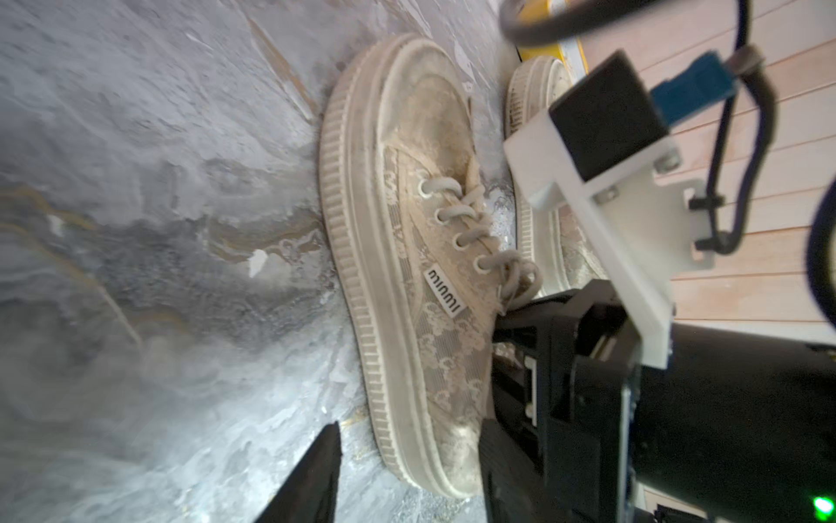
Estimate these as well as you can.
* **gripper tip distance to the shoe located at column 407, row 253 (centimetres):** 7.2
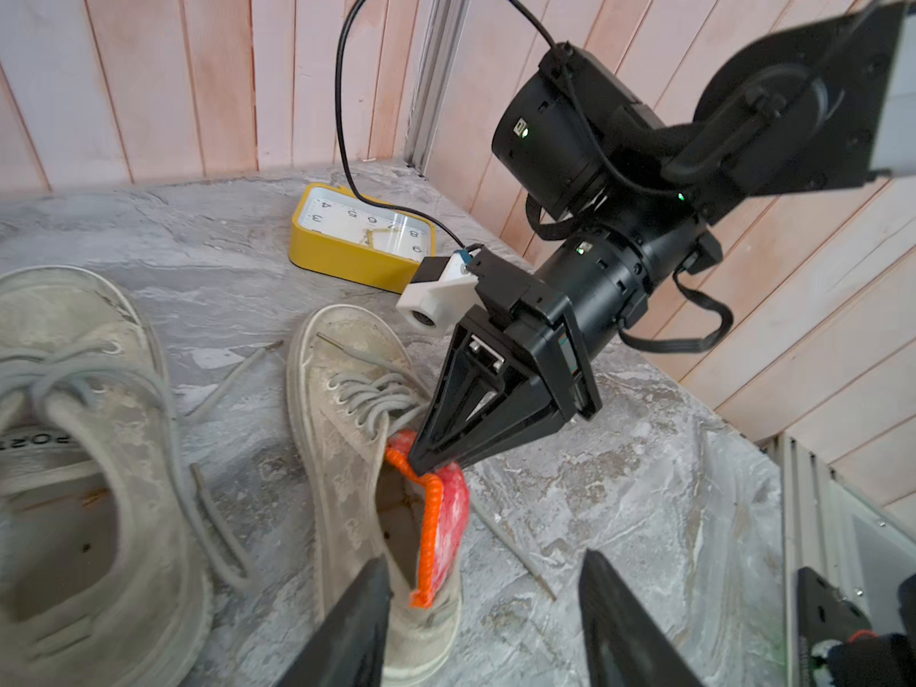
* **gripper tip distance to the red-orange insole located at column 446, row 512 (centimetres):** 10.2
